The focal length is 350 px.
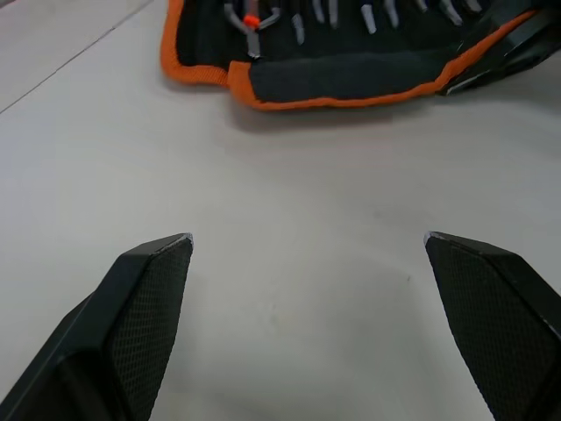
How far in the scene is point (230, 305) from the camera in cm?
11.4

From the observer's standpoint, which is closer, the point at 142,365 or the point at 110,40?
the point at 142,365

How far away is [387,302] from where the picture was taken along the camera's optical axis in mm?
107

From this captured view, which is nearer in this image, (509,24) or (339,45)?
(509,24)

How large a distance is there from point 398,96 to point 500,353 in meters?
0.121

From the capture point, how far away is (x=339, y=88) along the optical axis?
15.9 centimetres

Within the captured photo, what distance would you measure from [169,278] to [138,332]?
0.061 feet

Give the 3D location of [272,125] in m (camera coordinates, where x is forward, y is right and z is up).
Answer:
(0.163, -0.004, 0.040)

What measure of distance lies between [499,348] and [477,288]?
13mm

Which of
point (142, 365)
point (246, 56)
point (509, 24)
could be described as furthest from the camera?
point (246, 56)

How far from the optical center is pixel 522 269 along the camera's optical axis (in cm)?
6.9

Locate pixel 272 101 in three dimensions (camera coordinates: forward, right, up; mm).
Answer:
(158, -3, 50)

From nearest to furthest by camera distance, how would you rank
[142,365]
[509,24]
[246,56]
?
[142,365] < [509,24] < [246,56]

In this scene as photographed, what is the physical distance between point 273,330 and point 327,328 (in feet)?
0.056

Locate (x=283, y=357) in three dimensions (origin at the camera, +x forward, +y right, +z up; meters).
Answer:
(0.105, 0.001, -0.045)

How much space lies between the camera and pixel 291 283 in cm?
11.7

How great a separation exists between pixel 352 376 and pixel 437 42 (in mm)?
180

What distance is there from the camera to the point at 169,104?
174mm

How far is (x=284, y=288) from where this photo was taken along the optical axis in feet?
0.382

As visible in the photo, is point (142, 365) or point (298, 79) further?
point (298, 79)

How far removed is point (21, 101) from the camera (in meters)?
0.186

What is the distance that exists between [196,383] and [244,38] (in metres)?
0.178

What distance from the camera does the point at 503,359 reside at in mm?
67
